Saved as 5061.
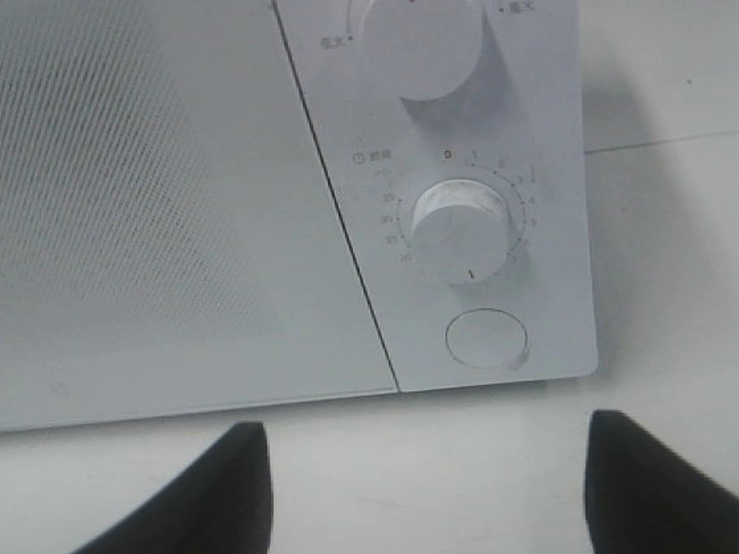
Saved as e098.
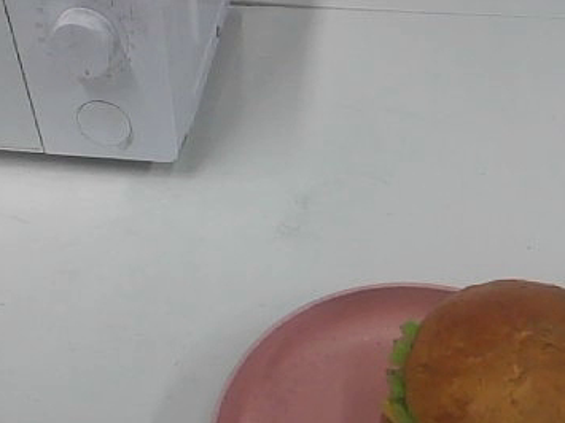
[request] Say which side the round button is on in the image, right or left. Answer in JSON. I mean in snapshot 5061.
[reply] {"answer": "right"}
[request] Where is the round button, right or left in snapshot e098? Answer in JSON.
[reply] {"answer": "left"}
